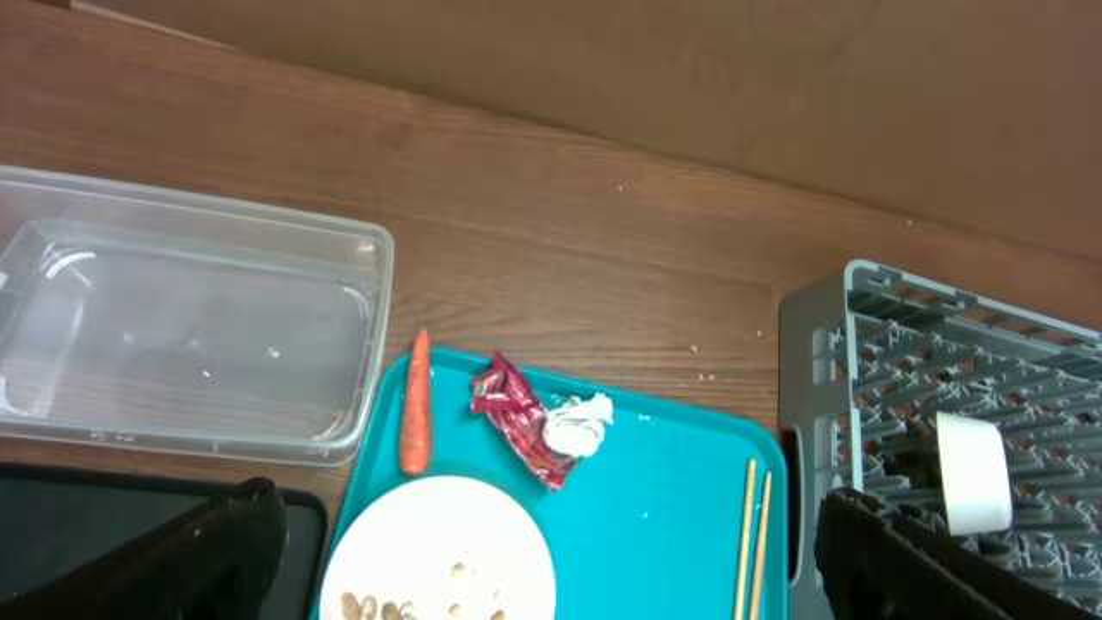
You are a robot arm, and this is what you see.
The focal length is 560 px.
line length the red wrapper at [503, 398] to the small white cup at [970, 440] - 440 mm.
length estimate for the small white cup - 101 mm.
the small white cup z distance from camera - 521 mm.
